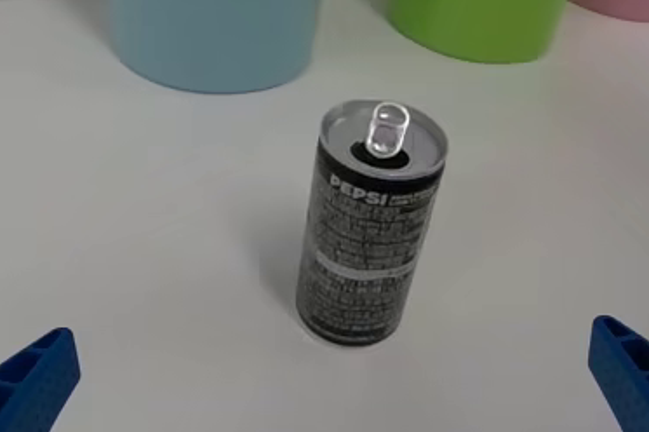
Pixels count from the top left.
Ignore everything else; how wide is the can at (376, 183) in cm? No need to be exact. 5 centimeters.
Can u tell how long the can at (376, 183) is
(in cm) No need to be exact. 11 centimeters.
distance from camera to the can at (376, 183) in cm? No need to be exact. 26 centimeters.
